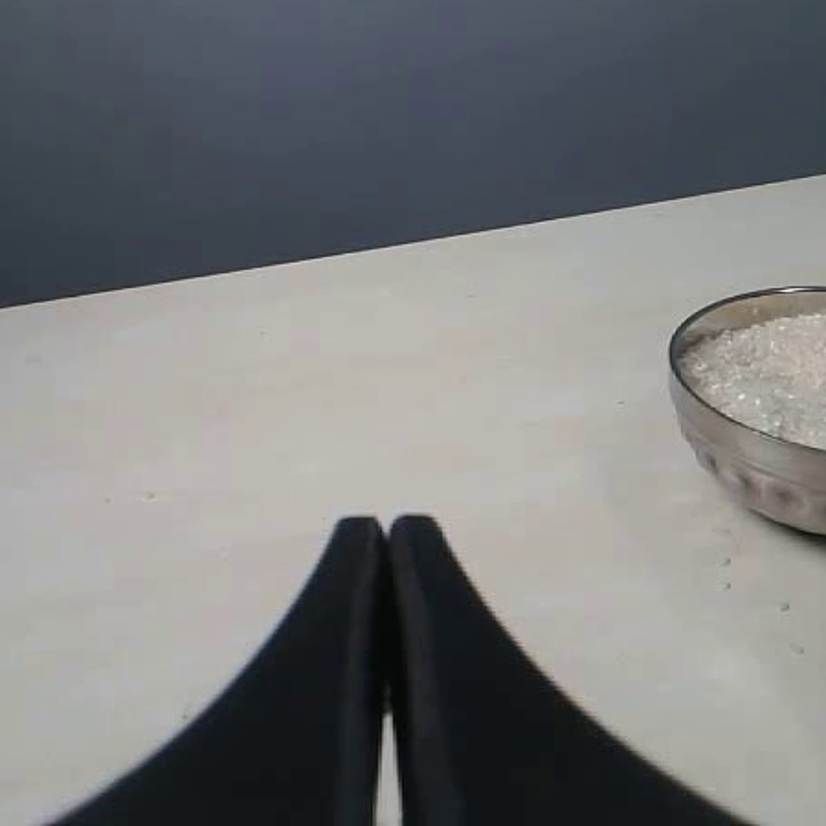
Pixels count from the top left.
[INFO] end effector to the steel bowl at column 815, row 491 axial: 196 millimeters
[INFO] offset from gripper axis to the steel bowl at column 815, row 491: right 161 millimeters / down 97 millimeters
